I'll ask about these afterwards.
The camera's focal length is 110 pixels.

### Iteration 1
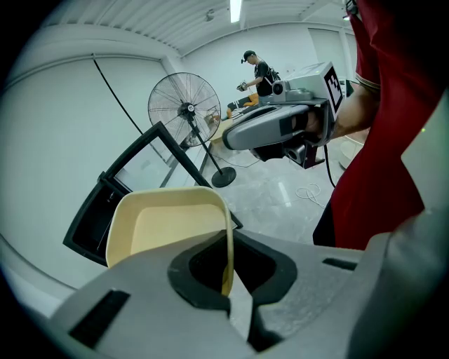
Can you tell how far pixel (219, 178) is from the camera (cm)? Approximately 166.7 centimetres
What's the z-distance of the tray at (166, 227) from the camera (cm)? Approximately 13.7 centimetres
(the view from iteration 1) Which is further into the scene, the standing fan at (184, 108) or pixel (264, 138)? The standing fan at (184, 108)

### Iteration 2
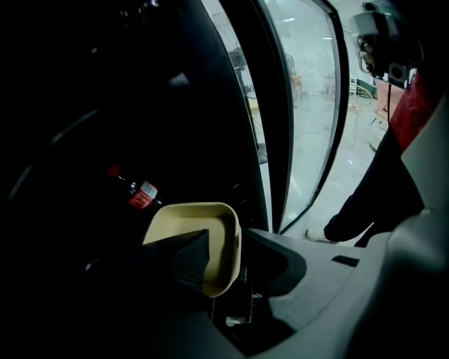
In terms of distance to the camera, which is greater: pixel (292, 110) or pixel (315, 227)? Pixel (315, 227)
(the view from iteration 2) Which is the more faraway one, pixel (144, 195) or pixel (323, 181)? Pixel (323, 181)
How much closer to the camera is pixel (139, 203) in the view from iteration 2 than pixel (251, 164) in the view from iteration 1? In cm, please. 144.4 centimetres
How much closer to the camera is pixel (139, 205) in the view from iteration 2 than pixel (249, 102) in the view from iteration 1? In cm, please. 254.1 centimetres
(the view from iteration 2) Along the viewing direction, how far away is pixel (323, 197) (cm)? Approximately 72.1 centimetres
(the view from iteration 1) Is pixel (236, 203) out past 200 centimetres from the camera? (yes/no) No
